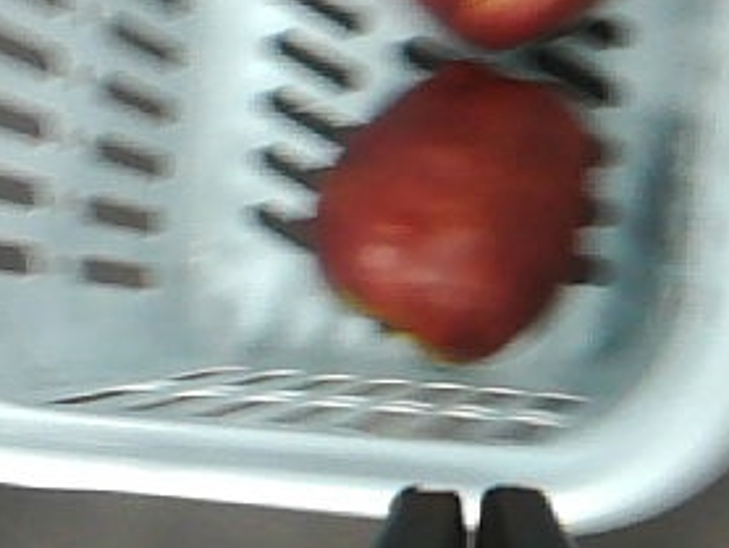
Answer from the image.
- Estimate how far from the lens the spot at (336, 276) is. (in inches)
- Roughly 13.3 inches.
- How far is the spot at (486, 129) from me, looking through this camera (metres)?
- Roughly 0.334 metres.
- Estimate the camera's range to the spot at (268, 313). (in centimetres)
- Estimated at 39.5 centimetres.
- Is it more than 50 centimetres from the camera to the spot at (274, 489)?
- no
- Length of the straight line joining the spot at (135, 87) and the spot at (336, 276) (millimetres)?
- About 78 millimetres, straight-line.
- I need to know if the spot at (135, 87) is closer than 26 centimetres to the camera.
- no
